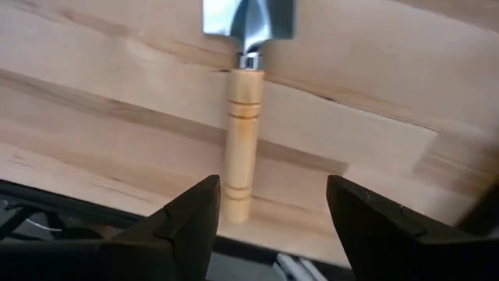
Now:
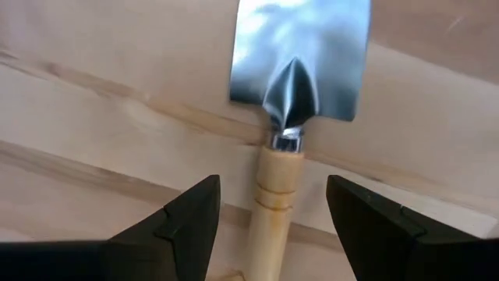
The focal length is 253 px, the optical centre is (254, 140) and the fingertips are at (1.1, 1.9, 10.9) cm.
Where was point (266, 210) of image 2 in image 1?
[235, 119]
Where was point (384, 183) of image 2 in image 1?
[335, 101]
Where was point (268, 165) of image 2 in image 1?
[236, 82]
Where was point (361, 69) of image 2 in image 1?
out of view
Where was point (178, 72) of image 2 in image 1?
[163, 10]
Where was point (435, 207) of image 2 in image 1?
[382, 123]
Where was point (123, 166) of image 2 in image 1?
[127, 97]
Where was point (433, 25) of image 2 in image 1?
out of view
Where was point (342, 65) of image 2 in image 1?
out of view
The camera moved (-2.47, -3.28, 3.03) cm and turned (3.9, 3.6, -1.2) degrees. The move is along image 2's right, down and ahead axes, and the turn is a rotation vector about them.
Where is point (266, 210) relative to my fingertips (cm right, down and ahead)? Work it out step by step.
Same point in image 1: (235, 119)
Lens distortion: small
With the camera's turn undone = (235, 119) rotated by (-3.9, -3.6, 1.2) degrees = (219, 136)
Parallax in y = 136 − 210 = -74 px
Pixels from centre = 136 − 140 = -4 px
Depth = (focal length × move down − pixels from centre × move ahead) ÷ parallax = (253 × (-3.28) − (-4) × 3.03) ÷ (-74) = (-829.84 − (-12.12)) ÷ (-74) = -817.72 ÷ (-74) = 11.1 cm
Right of the camera = (x − centre x) × depth ÷ focal length = (266 − 254) × 11.1 ÷ 253 = 0.5 cm
Down from the camera = (y − centre y) × depth ÷ focal length = (210 − 140) × 11.1 ÷ 253 = 3.1 cm
Offset = (right, down, depth) − fingertips = (0.5, 3.1, 11.1) − (1.1, 1.9, 10.9) = (-0.6, 1.2, 0.2) cm
Is that point where the fingertips would close? maybe
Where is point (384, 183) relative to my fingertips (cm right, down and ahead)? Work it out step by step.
Same point in image 1: (335, 101)
Lens distortion: small
With the camera's turn undone = (335, 101) rotated by (-3.9, -3.6, 1.2) degrees = (318, 121)
Parallax in x = 318 − 384 = -66 px
Pixels from centre = 318 − 254 = 64 px
Depth = (focal length × move right − pixels from centre × move ahead) ÷ parallax = (253 × (-2.47) − 64 × 3.03) ÷ (-66) = (-624.91 − 193.92) ÷ (-66) = -818.83 ÷ (-66) = 12.4 cm
Right of the camera = (x − centre x) × depth ÷ focal length = (384 − 254) × 12.4 ÷ 253 = 6.4 cm
Down from the camera = (y − centre y) × depth ÷ focal length = (183 − 140) × 12.4 ÷ 253 = 2.1 cm
Offset = (right, down, depth) − fingertips = (6.4, 2.1, 12.4) − (1.1, 1.9, 10.9) = (5.3, 0.2, 1.5) cm
Is that point where the fingertips would close? no
